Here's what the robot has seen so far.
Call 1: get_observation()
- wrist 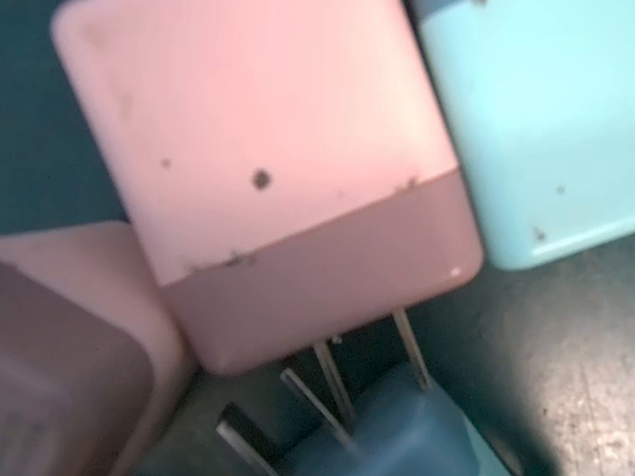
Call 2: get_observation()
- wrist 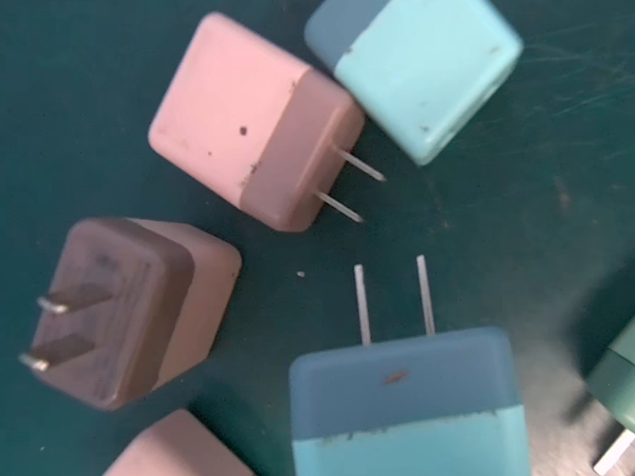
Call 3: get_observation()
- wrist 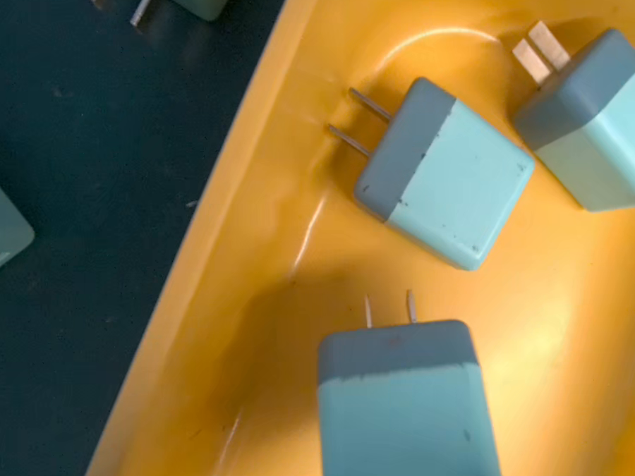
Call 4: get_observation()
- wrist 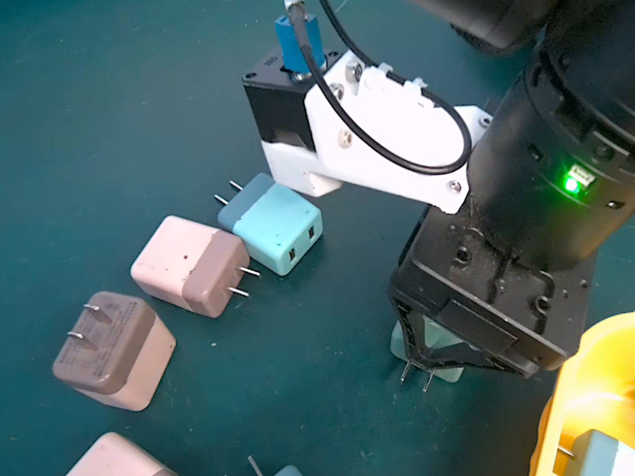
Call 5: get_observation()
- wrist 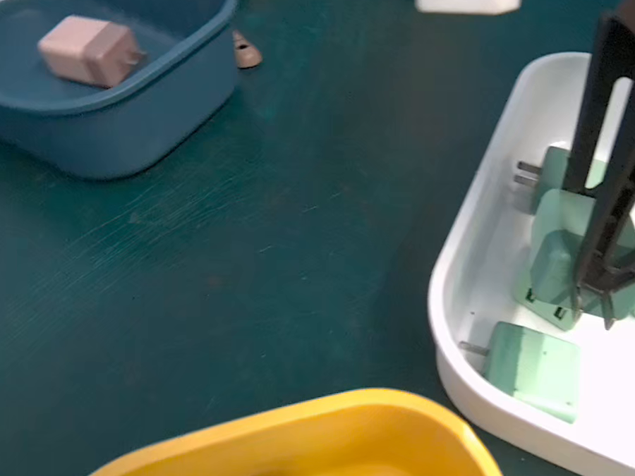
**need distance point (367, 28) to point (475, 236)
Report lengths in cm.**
Close to 23.7 centimetres.

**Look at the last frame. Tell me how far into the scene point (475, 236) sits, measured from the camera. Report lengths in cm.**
I'd estimate 23.0 centimetres.

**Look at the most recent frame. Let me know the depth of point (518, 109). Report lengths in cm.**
That's 25.8 centimetres.

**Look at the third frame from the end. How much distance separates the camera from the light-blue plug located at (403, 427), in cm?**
10.1 centimetres or so.

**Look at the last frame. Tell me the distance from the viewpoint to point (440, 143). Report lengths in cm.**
32.2 centimetres from the camera.

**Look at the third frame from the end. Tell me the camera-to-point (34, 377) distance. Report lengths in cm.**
17.5 centimetres, roughly.

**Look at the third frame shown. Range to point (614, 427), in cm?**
About 15.7 centimetres from the camera.

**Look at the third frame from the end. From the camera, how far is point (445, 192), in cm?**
It's roughly 13.4 centimetres from the lens.

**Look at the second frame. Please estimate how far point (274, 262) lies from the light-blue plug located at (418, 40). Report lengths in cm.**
Around 7.9 centimetres.

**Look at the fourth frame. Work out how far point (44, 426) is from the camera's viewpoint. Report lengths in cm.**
That's 25.9 centimetres.

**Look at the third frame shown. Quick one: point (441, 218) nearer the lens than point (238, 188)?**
No.

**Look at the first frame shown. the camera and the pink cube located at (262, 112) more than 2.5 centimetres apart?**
Yes.

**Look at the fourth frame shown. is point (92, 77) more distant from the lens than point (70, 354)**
Yes.

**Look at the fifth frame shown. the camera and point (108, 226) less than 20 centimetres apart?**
No.

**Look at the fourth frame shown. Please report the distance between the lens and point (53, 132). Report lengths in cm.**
35.0 centimetres.

